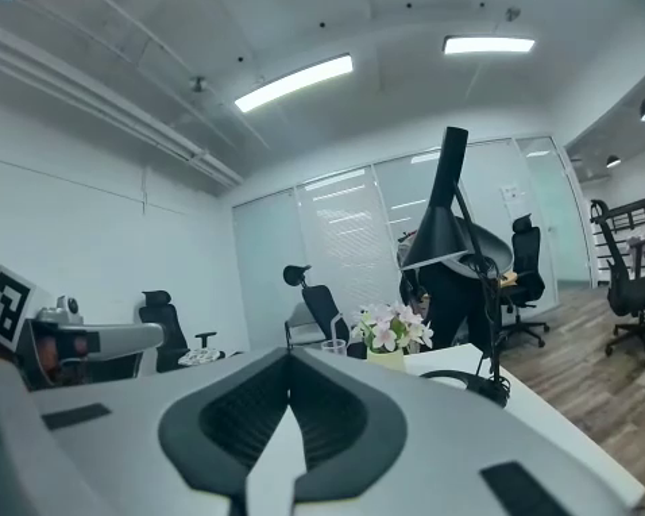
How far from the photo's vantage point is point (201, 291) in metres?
2.284

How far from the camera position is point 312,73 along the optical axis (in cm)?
148.1

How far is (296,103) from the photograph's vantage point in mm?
2583

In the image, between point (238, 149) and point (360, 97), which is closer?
point (360, 97)

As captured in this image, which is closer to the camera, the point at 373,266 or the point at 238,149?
the point at 373,266

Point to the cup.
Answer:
(335, 347)

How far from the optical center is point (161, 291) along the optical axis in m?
1.656

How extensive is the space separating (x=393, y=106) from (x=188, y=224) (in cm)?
333.3

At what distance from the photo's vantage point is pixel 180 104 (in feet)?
6.356

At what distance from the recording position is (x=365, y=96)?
260.4 centimetres

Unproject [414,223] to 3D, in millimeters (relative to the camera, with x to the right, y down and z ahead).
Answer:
(1124, -408, 2385)

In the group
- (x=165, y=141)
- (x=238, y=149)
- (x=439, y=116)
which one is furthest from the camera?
(x=238, y=149)

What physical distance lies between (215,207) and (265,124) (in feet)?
5.272

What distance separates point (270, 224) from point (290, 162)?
0.978 metres

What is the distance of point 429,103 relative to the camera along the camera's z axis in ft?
7.873

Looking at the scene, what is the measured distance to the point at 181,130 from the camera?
7.167 feet

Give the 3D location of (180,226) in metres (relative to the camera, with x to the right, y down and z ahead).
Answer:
(-1.762, -0.393, 2.151)

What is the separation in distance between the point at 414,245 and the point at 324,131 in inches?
116.01
